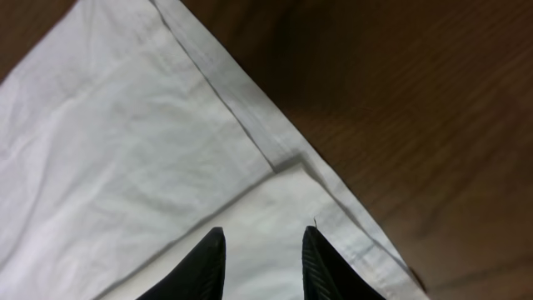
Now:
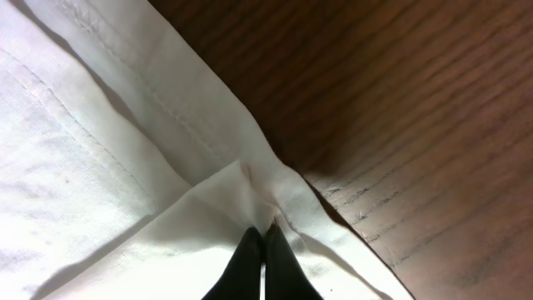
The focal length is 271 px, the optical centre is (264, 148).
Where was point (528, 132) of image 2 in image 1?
[432, 151]
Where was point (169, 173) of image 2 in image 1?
[265, 168]
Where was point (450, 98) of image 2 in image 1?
[393, 135]
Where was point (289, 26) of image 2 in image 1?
[322, 106]
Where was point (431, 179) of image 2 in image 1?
[390, 174]
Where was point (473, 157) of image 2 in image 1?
[409, 163]
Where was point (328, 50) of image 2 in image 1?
[338, 115]
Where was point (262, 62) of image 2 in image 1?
[310, 119]
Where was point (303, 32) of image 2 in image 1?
[327, 108]
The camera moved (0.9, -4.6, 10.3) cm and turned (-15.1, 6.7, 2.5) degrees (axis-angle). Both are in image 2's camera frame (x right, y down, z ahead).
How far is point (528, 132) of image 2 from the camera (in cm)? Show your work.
In image 1: (432, 151)
Lens distortion: small
Without the rotation = (432, 151) rotated by (15.1, -6.7, -2.5) degrees = (394, 74)
Parallax in x = 394 - 528 = -134 px
Pixels from centre = 394 - 264 = 130 px
Depth = (focal length * move right - pixels from centre * move ahead) / parallax = (271 * 0.9 - 130 * 10.3) / (-134) = (243.9 - 1339) / (-134) = -1095.1 / (-134) = 8.2 cm
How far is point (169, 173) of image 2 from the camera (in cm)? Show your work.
In image 1: (265, 168)
Lens distortion: small
Without the rotation = (265, 168) rotated by (15.1, -6.7, -2.5) degrees = (232, 96)
Parallax in y = 96 - 173 = -77 px
Pixels from centre = 96 - 148 = -52 px
Depth = (focal length * move down - pixels from centre * move ahead) / parallax = (271 * (-4.6) - (-52) * 10.3) / (-77) = (-1246.6 - (-535.6)) / (-77) = -711 / (-77) = 9.2 cm
